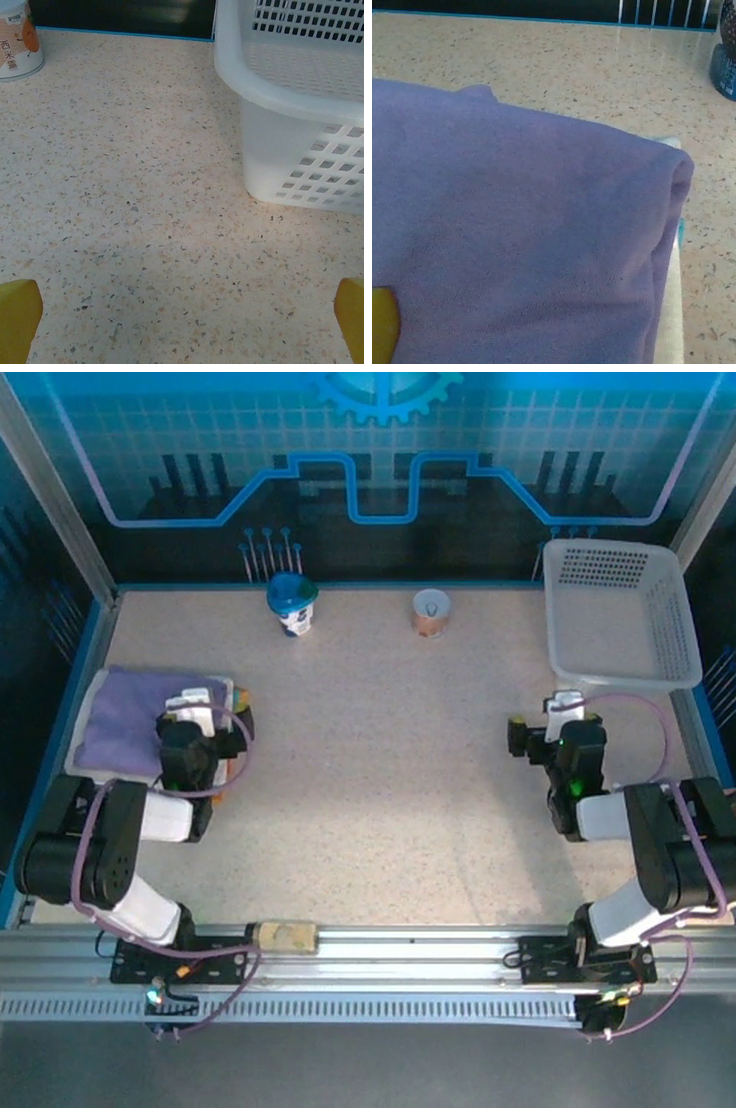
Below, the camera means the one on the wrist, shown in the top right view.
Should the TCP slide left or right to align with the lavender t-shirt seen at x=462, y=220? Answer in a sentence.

For alignment with the lavender t-shirt seen at x=462, y=220, the direction of travel is left.

